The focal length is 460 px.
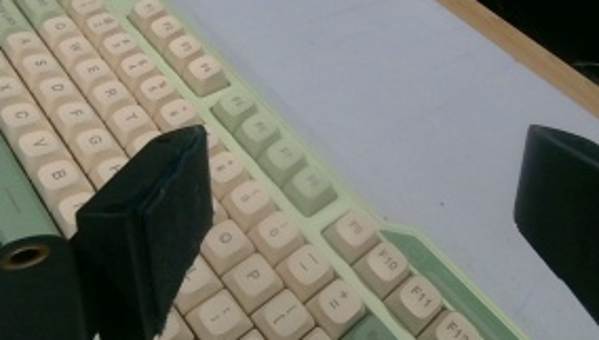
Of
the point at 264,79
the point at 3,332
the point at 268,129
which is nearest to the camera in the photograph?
the point at 3,332

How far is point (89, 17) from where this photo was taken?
0.820ft

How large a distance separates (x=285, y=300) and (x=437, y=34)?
29.9cm

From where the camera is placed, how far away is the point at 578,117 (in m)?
0.358

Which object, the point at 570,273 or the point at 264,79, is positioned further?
the point at 264,79

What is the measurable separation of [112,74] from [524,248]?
0.794 ft

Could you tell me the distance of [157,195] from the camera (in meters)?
0.074

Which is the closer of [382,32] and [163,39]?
[163,39]

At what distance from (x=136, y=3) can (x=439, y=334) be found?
0.789 feet

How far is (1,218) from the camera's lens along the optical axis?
0.577ft

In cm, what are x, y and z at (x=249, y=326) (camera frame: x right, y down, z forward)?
(-1.7, 5.6, 17.0)

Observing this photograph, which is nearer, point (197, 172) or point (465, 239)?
point (197, 172)

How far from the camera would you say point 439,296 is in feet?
0.592

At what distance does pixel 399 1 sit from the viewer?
0.411 metres

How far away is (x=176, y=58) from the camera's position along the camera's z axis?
24.1 cm

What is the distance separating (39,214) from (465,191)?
0.729ft

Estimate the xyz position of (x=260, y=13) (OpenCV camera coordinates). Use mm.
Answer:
(-30, -120, 347)

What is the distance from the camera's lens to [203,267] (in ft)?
0.585

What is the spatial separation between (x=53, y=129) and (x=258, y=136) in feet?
0.296

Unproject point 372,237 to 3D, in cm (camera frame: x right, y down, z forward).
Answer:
(3.1, 2.8, 19.3)

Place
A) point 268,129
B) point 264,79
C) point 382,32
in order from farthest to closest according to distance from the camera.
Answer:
point 382,32 > point 264,79 > point 268,129

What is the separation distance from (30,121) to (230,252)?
4.14 inches

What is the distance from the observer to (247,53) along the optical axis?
313 mm
